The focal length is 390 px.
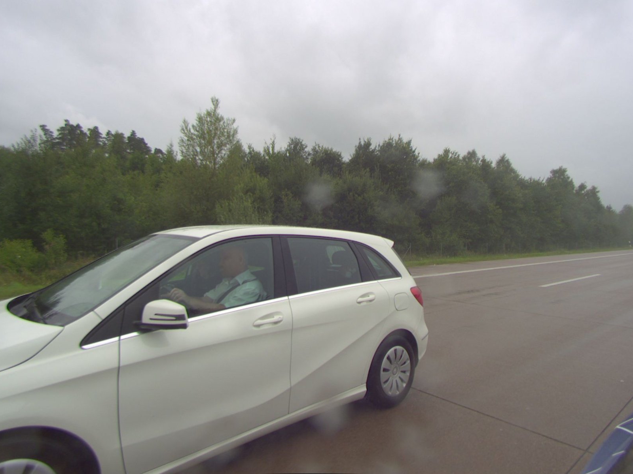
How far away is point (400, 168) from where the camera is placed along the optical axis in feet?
166

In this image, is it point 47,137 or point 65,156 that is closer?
point 47,137

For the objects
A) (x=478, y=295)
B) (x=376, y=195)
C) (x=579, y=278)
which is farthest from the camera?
(x=376, y=195)

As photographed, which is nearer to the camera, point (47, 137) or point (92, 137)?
point (47, 137)

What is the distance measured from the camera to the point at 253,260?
107 inches

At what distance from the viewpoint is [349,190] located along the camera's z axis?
37.8m

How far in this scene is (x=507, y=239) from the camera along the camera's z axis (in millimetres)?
54885

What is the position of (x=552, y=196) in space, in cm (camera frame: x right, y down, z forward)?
(3963, -647, 6622)

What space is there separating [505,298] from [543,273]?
7.41 m

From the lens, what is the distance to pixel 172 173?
2522 centimetres

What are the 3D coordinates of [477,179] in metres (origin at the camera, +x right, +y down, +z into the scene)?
(20.82, -7.17, 50.76)

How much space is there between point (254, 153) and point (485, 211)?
30.1 metres

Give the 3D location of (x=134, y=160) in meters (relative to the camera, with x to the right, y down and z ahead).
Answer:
(-22.83, -9.21, 49.02)

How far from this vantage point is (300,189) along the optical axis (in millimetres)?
31644

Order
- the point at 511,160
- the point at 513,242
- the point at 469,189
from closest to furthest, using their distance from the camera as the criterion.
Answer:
the point at 469,189 → the point at 513,242 → the point at 511,160

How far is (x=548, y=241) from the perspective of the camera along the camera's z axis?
69995mm

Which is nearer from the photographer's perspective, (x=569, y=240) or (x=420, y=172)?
(x=420, y=172)

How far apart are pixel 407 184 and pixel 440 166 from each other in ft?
29.7

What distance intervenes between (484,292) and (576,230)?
76903 mm

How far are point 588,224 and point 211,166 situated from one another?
254 feet

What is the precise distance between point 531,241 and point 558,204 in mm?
12773

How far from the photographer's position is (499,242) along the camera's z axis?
54790mm

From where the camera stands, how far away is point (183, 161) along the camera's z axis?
82.5 ft
